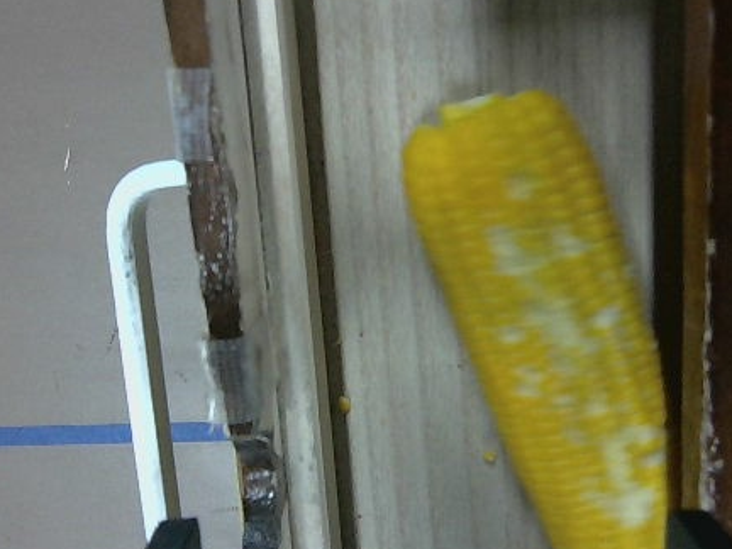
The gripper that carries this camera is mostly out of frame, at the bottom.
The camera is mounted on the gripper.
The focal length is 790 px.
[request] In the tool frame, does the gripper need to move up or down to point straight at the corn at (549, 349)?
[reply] Up.
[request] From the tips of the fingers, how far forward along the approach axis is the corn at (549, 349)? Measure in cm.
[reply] 5.1 centimeters.
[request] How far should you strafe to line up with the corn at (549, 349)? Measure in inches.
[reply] Right 1.4 inches.
